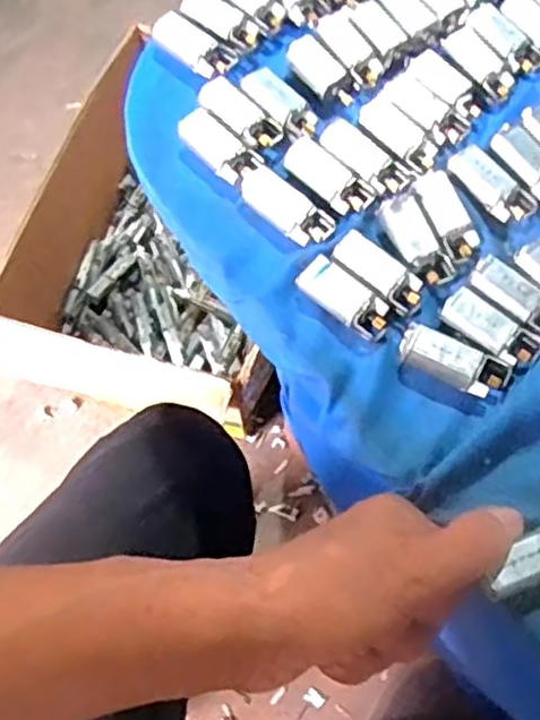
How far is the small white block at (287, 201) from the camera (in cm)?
38.2
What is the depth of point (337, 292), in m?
0.36
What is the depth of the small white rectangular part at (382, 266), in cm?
36.7
